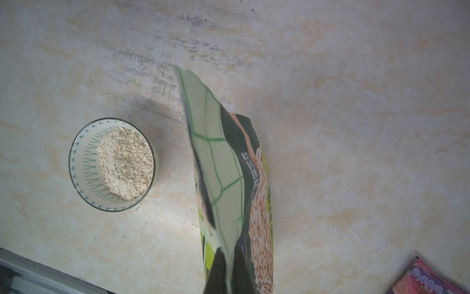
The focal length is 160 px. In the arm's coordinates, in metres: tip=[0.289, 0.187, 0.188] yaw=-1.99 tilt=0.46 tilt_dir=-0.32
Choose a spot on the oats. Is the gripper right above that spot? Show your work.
Oats: at (125, 162)
Spot straight below the gripper: (238, 187)
Offset right in the picture ≈ -0.157 m
Offset up in the picture ≈ 0.038 m
Picture right, in the arm's axes = (cos(yaw), sin(yaw)) = (cos(-1.99), sin(-1.99)) = (-0.407, -0.913)
Picture up, in the arm's axes = (-sin(yaw), cos(yaw)) = (0.913, -0.407)
Move = offset right × picture right + offset up × picture up = -0.157 × (-0.407, -0.913) + 0.038 × (0.913, -0.407) = (0.099, 0.128) m
Goal = tip + move = (0.289, 0.187) + (0.099, 0.128) = (0.388, 0.315) m
Length of the move = √(0.099² + 0.128²) = 0.162 m
Lined up (within 0.02 m)? 0.162 ≥ 0.02, so no
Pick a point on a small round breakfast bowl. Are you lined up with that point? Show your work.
Small round breakfast bowl: at (84, 162)
Spot straight below the gripper: (238, 187)
Offset right in the picture ≈ -0.210 m
Offset up in the picture ≈ 0.039 m
Picture right, in the arm's axes = (cos(yaw), sin(yaw)) = (cos(-1.99), sin(-1.99)) = (-0.407, -0.913)
Picture up, in the arm's axes = (-sin(yaw), cos(yaw)) = (0.913, -0.407)
Move = offset right × picture right + offset up × picture up = -0.210 × (-0.407, -0.913) + 0.039 × (0.913, -0.407) = (0.121, 0.176) m
Goal = tip + move = (0.289, 0.187) + (0.121, 0.176) = (0.410, 0.363) m
Length of the move = √(0.121² + 0.176²) = 0.214 m
Lined up (within 0.02 m)? 0.214 ≥ 0.02, so no
